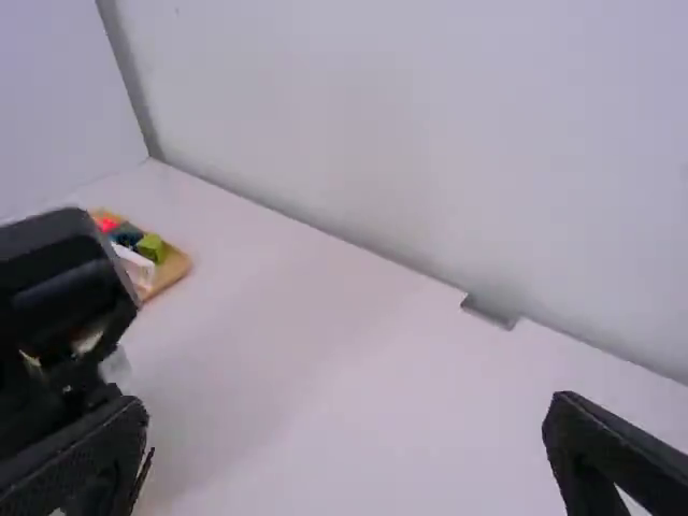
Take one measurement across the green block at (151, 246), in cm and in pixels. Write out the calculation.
Physical span ~ 3.9 cm
Endpoints: (142, 238), (164, 258)
Apparent span = sqrt((164 - 142)**2 + (258 - 238)**2) = 30 px
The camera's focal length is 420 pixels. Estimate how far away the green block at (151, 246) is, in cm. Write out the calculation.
Distance = focal length * physical span / apparent span = 420 * 3.9 / 30 = 54.6 cm
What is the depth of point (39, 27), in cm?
66.5
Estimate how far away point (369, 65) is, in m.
0.483
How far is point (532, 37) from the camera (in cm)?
36.8
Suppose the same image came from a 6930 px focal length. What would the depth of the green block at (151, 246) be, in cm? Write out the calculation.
Distance = focal length * physical span / apparent span = 6930 * 3.9 / 30 = 900.9 cm
